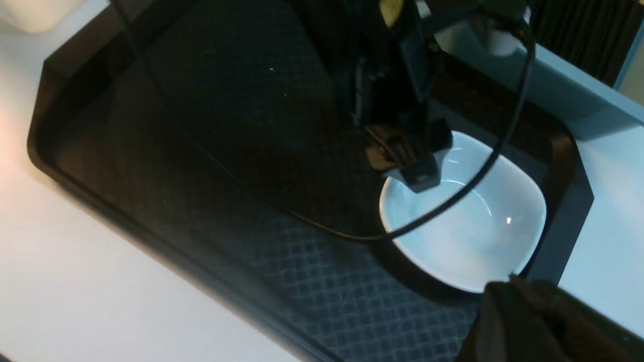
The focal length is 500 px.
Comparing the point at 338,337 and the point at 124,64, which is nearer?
the point at 338,337

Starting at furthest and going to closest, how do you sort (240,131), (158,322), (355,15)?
(240,131) → (158,322) → (355,15)

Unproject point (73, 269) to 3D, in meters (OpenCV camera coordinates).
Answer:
(-0.184, 0.066, 0.375)

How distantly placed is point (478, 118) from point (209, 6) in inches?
10.78

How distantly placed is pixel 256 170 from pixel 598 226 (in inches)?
12.31

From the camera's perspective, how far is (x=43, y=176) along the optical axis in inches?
15.74

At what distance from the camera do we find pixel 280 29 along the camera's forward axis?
47.4cm

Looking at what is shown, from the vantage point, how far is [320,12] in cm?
25.3

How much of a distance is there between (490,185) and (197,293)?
254mm

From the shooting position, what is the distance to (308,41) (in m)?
0.47

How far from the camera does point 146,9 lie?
0.44 m

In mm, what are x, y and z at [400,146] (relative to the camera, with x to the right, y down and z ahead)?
(48, -21, 298)

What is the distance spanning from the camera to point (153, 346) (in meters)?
0.36

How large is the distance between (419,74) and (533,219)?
0.19 m

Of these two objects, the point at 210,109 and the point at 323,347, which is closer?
the point at 323,347

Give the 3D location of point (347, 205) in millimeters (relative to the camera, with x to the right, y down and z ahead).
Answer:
(22, 20, 416)

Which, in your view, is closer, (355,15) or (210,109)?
(355,15)

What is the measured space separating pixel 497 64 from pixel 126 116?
32.5cm

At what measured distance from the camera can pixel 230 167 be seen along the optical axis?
41.7 centimetres

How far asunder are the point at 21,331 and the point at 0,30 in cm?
26.4

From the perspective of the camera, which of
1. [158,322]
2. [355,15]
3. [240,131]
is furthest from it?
[240,131]

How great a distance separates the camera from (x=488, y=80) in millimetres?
471

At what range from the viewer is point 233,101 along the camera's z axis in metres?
0.44
